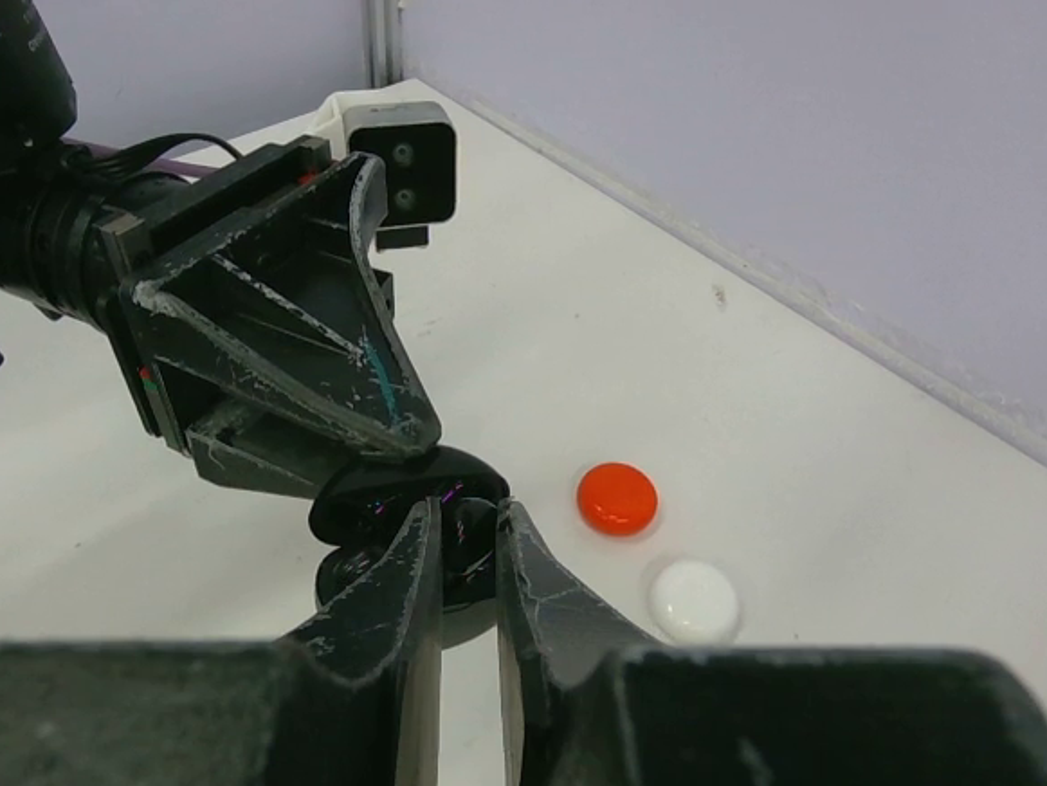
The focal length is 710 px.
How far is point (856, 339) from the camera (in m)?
0.54
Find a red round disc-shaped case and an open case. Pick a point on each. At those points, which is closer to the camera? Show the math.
Red round disc-shaped case: pixel (619, 498), depth ~ 42.5 cm
Open case: pixel (386, 489), depth ~ 16.1 cm
Compare the depths: 16.1 < 42.5
Closer: open case
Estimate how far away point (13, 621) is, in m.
0.37
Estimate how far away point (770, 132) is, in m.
0.52
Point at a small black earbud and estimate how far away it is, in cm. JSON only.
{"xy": [471, 545], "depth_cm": 16.4}
